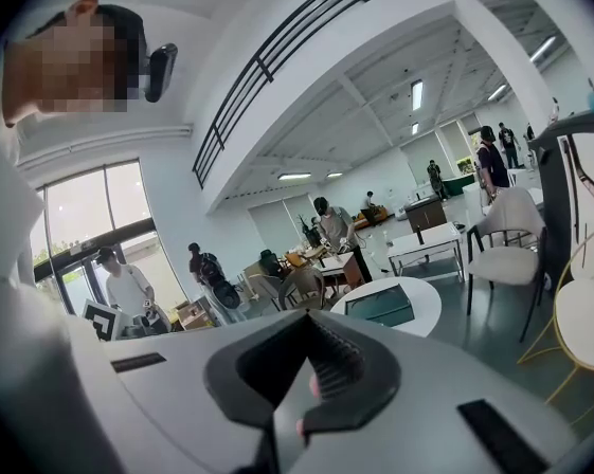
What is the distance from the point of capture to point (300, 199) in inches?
236.24

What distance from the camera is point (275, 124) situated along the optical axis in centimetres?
173.1

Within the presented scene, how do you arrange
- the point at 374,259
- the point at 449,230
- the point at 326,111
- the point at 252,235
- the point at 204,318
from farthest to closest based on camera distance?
the point at 252,235, the point at 374,259, the point at 204,318, the point at 326,111, the point at 449,230

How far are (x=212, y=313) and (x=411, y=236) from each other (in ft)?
11.515

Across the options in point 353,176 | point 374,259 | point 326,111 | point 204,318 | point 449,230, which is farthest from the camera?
point 353,176

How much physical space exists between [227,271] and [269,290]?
2.323m

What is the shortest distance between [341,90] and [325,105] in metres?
0.340

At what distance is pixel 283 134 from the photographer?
8.056 feet

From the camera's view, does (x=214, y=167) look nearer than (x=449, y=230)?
No

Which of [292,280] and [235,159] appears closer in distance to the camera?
[292,280]

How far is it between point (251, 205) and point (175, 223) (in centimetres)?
216.7

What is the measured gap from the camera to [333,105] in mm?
2026

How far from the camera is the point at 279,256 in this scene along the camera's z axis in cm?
500.3

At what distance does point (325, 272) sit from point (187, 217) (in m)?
3.422

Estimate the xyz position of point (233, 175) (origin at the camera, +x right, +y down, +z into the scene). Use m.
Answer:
(-1.099, -1.051, 2.553)

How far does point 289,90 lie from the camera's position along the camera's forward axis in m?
1.418

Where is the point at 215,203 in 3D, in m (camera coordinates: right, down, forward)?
(-1.846, -0.740, 3.386)

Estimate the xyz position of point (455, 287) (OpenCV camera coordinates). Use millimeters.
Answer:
(1628, 542, 1162)

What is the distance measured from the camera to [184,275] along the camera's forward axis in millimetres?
3164

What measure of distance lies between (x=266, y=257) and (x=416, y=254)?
385.6cm

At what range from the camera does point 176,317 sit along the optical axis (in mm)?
2647

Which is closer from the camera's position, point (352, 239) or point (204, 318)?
point (352, 239)

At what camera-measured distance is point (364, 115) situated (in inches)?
102.13
